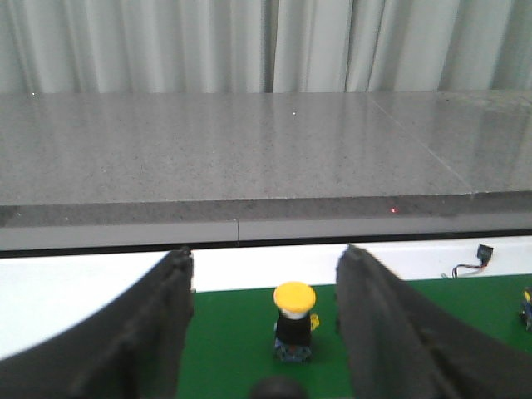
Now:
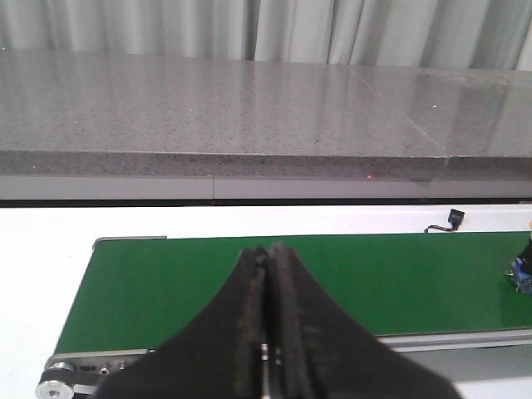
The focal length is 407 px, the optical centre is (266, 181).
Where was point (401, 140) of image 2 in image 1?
[424, 176]
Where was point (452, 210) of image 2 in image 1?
[480, 246]
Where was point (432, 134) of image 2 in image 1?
[456, 167]
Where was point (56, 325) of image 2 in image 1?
hidden
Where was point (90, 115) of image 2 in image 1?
[118, 162]
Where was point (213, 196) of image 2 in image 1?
[237, 238]
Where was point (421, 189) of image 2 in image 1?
[447, 225]
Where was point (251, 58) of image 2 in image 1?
[269, 90]
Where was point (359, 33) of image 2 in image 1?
[375, 61]
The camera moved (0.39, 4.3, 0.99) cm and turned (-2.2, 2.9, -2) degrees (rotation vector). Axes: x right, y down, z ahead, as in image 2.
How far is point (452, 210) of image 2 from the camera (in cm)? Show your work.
Match in image 1: (480, 246)
Lens distortion: small
Without the rotation = (480, 246) rotated by (2.2, -2.9, 2) degrees = (451, 236)
Disparity in y = 236 - 210 = 26 px
Pixels from centre = 236 - 181 = 55 px
Depth = (focal length · move down - pixels from centre · move ahead) / disparity = (407 · 4.3 - 55 · 0.99) / 26 = (1750.1 - 54.45) / 26 = 1695.65 / 26 = 65.2 cm
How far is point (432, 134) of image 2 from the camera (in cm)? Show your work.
Match in image 1: (456, 167)
Lens distortion: small
Without the rotation = (456, 167) rotated by (2.2, -2.9, 2) degrees = (432, 158)
Disparity in y = 158 - 134 = 24 px
Pixels from centre = 158 - 181 = -23 px
Depth = (focal length · move down - pixels from centre · move ahead) / disparity = (407 · 4.3 - (-23) · 0.99) / 24 = (1750.1 - (-22.77)) / 24 = 1772.87 / 24 = 73.9 cm
